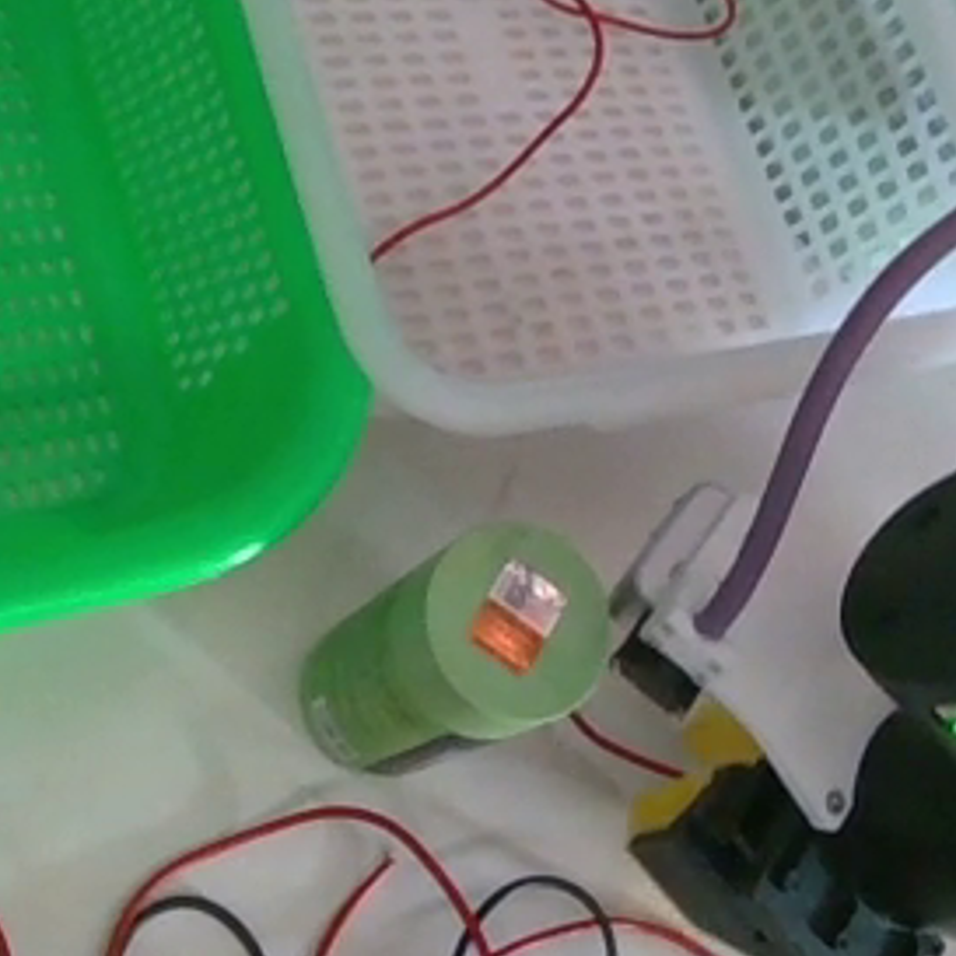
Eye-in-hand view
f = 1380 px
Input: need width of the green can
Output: Around 0.046 meters.
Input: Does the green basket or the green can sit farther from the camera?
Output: The green basket.
